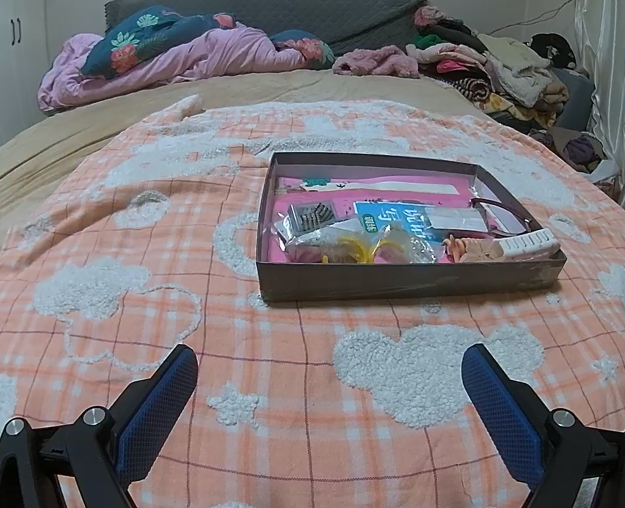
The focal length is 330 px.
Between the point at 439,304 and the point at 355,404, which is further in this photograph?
the point at 439,304

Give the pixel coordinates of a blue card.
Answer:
[381,219]

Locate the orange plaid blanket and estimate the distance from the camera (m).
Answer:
[169, 293], 0.258 m

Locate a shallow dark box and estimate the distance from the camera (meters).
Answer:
(408, 286), 0.257 meters

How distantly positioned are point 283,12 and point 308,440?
216.9cm

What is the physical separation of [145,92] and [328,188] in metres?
1.214

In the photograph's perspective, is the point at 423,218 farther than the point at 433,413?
Yes

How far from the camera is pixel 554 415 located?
5.9 cm

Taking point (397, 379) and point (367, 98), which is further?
point (367, 98)

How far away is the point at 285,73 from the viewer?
1300 millimetres

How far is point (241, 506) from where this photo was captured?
5.69 inches

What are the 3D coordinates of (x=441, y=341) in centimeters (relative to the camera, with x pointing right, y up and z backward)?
(10.2, -6.9, -23.8)

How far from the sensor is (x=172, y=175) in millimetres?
433

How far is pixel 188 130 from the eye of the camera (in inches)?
23.80

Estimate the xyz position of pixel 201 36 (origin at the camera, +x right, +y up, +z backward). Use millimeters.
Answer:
(-531, 1014, -1208)

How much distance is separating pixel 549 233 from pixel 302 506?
32.7 cm

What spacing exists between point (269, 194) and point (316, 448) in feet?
0.867

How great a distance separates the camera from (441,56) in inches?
54.85

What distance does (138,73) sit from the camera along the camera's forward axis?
1.147m

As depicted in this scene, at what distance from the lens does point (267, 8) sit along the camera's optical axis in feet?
5.217
